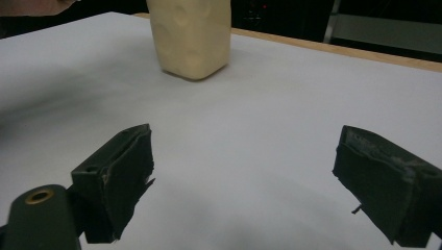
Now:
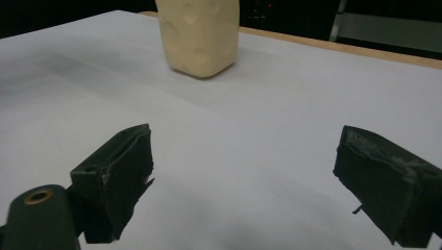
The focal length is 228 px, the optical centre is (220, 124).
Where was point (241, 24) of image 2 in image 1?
[233, 25]
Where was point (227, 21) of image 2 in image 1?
[219, 23]
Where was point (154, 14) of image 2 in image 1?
[147, 15]
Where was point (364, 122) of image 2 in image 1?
[354, 123]
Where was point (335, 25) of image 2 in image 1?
[329, 26]
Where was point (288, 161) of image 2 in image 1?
[278, 163]
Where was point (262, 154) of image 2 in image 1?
[252, 156]
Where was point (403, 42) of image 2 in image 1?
[396, 42]
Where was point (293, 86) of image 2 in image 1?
[285, 88]
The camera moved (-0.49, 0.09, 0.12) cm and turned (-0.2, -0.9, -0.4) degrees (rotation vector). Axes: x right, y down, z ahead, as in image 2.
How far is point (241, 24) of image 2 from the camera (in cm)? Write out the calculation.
In image 1: (233, 25)
Lens distortion: small
With the camera's turn undone = (233, 25) rotated by (0.2, 0.9, 0.4) degrees = (237, 24)
Disparity in x = 237 - 241 = -4 px, too small to triangulate
Depth ≈ 158.5 cm
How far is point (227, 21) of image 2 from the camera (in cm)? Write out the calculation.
In image 1: (219, 23)
Lens distortion: small
With the camera's turn undone = (219, 23) rotated by (0.2, 0.9, 0.4) degrees = (223, 22)
Disparity in x = 223 - 227 = -4 px, too small to triangulate
Depth ≈ 27.1 cm
